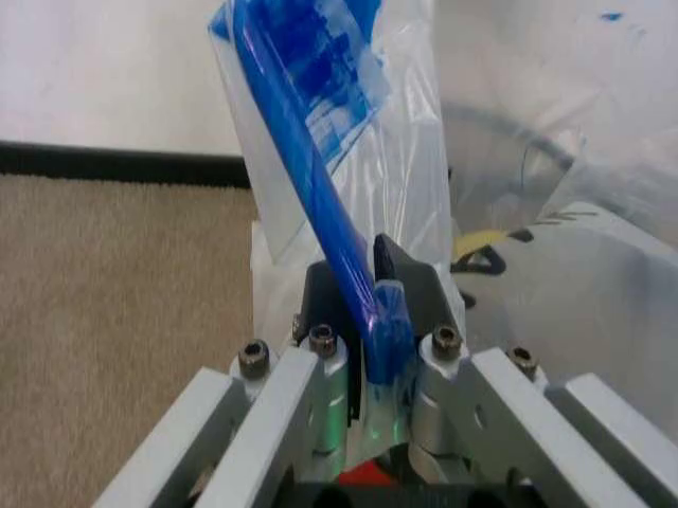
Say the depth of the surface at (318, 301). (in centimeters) In this image, the depth of the surface at (318, 301) is roughly 10.7 cm.
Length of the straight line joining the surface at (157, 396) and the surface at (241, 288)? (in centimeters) The 3D distance between the surface at (157, 396) and the surface at (241, 288) comes to 15.0 cm.
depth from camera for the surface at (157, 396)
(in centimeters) The estimated depth of the surface at (157, 396) from the camera is 40.6 cm.
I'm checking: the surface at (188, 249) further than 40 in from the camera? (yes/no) No.
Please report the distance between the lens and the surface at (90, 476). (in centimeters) From where the picture was taken, the surface at (90, 476) is about 35.4 cm away.
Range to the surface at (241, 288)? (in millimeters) In camera coordinates, the surface at (241, 288) has a depth of 500 mm.
